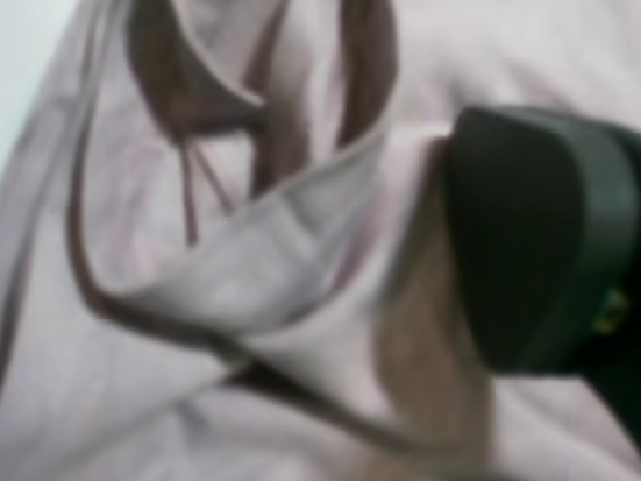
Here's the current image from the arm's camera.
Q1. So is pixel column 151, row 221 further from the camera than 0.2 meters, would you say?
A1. no

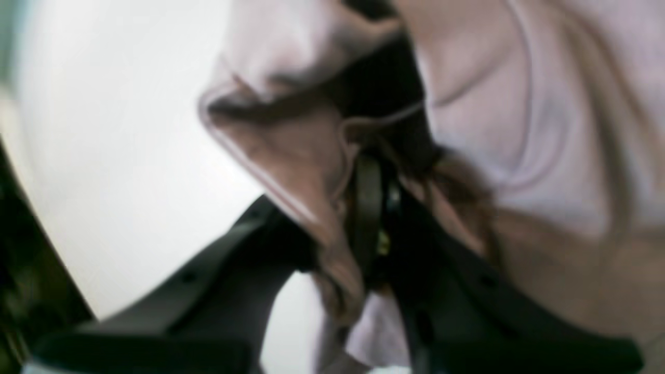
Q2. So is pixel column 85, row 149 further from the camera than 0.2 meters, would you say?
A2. yes

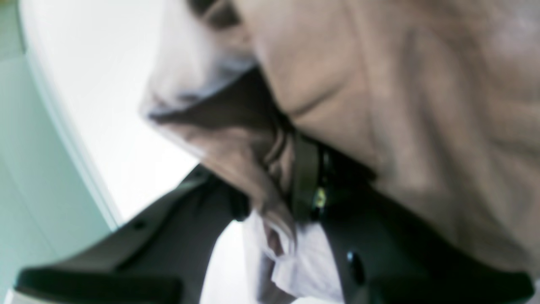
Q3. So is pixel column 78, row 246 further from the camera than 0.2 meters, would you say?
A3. yes

